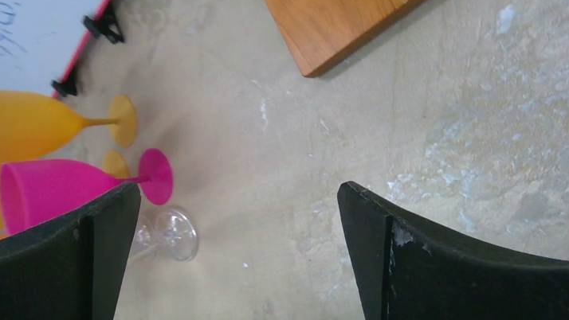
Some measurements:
Find the depth of the yellow goblet at pixel (25, 123). Roughly is fine. Say it as you would aloud.
=> Thirty-seven centimetres
Is the yellow goblet at pixel (25, 123) left or right of the gripper, and by how much? Roughly is fine. Say it as you would aloud.
=> Twenty-three centimetres left
